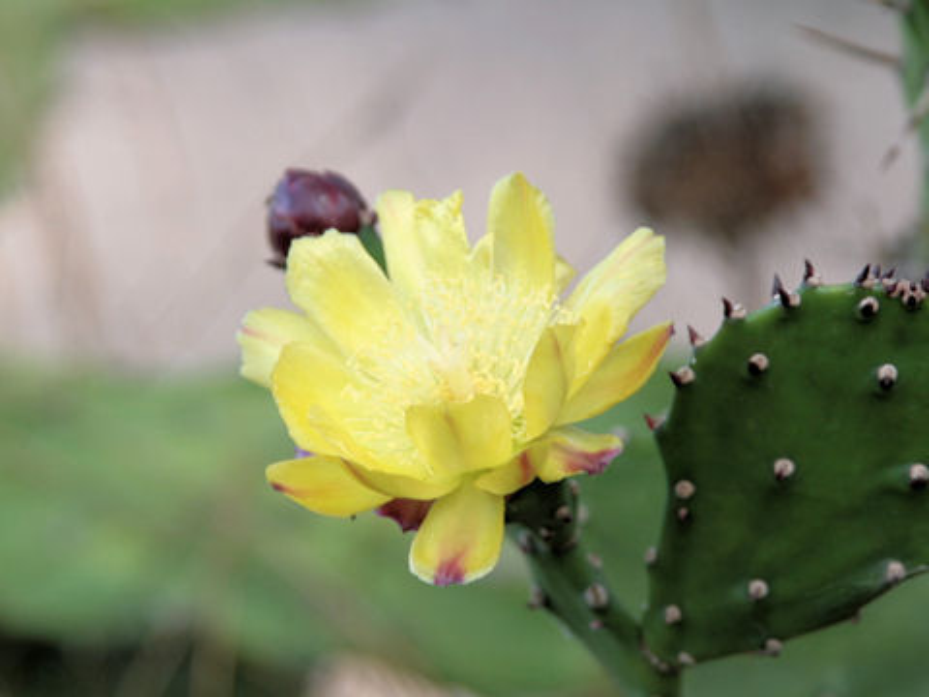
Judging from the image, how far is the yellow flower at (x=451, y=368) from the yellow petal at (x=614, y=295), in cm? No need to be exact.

3 centimeters

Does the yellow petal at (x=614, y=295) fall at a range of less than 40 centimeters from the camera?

Yes

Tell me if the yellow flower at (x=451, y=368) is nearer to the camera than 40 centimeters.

Yes

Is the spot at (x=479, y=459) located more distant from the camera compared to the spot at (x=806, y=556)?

No

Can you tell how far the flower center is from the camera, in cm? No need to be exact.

29 centimeters

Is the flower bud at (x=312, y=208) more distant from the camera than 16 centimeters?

Yes

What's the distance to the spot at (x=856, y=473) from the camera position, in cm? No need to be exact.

31 centimeters

